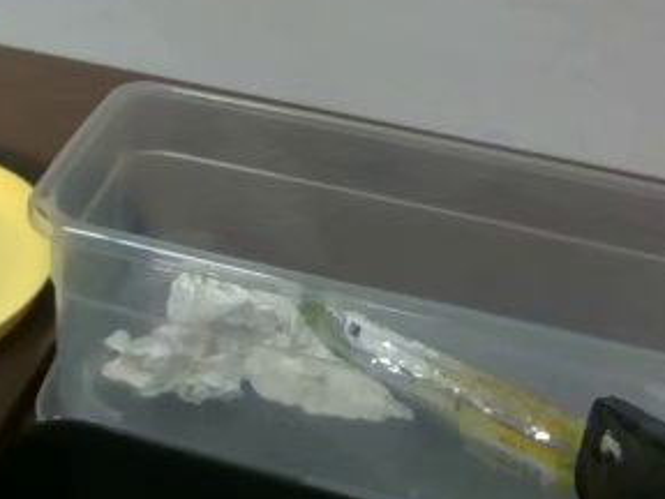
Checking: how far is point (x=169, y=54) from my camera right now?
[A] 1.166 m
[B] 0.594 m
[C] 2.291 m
B
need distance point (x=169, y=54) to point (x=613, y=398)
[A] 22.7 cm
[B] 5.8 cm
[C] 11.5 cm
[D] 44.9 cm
D
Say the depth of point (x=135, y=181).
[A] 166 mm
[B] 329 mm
B
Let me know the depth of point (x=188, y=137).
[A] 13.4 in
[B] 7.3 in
A
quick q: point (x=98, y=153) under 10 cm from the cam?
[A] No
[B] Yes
A
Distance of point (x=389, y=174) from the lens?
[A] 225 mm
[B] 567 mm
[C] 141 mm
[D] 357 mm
D
